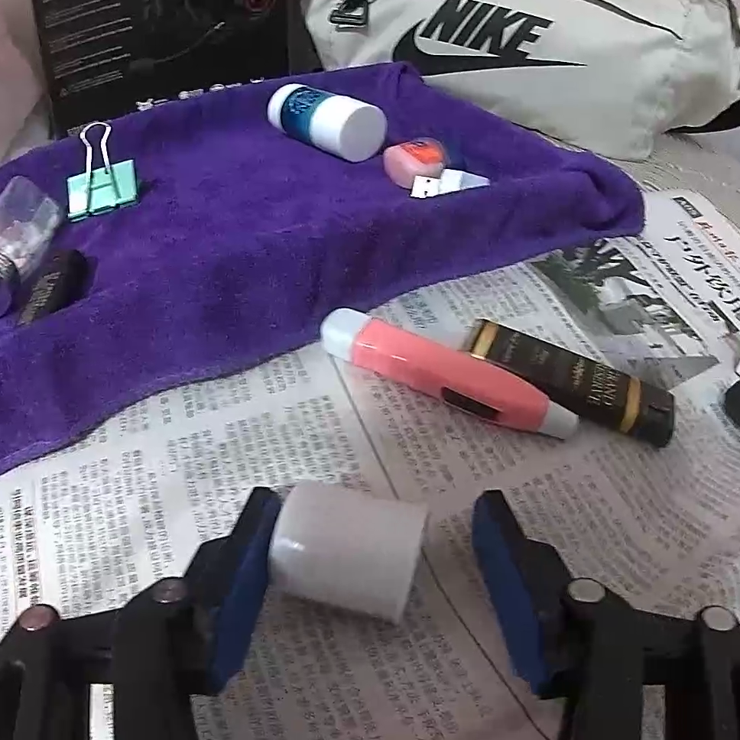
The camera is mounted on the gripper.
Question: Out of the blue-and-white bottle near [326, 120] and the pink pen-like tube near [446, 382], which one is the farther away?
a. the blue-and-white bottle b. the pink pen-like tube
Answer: a

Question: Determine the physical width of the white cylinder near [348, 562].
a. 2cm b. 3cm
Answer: b

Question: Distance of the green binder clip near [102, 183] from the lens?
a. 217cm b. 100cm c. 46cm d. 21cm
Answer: d

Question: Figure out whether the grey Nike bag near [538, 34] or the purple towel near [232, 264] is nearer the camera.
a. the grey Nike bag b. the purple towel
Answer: b

